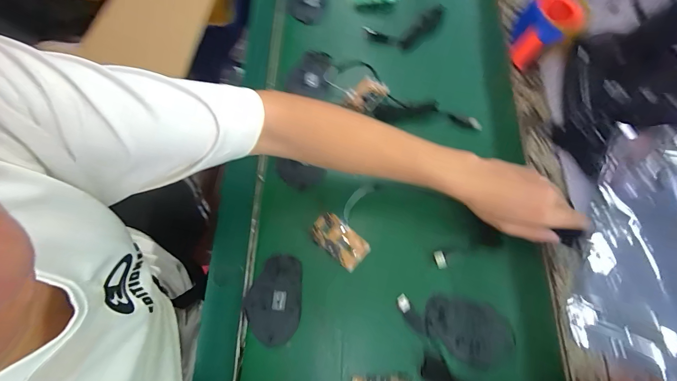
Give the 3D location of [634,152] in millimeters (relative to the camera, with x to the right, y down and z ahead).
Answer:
(409, -52, 419)

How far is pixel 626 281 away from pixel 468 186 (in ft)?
0.830

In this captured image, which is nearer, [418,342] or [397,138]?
[397,138]

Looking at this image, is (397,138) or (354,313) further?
(354,313)

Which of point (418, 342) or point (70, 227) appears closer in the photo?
point (70, 227)

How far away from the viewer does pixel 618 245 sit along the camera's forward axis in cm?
40.4

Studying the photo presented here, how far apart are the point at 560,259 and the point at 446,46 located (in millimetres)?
450

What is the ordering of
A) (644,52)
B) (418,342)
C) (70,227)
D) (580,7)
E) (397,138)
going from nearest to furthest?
(70,227) → (397,138) → (418,342) → (644,52) → (580,7)

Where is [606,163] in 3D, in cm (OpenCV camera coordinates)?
(39.4, -3.9, 44.6)

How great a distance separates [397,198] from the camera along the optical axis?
49.9 centimetres

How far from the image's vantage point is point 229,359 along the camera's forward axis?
378 millimetres

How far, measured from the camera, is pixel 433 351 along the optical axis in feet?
1.268

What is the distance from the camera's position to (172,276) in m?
0.526

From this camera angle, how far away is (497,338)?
389 mm

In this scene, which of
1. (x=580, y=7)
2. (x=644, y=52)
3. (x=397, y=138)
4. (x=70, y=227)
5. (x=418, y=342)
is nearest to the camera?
(x=70, y=227)

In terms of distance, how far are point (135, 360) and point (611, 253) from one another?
1.843 feet

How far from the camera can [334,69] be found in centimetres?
53.0

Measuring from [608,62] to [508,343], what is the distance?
465 mm

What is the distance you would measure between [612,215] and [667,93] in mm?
213

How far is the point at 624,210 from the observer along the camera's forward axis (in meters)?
0.411

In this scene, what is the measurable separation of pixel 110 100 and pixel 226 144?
9.7cm

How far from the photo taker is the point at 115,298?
11.44 inches

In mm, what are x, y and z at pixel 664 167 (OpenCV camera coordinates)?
(424, -29, 394)
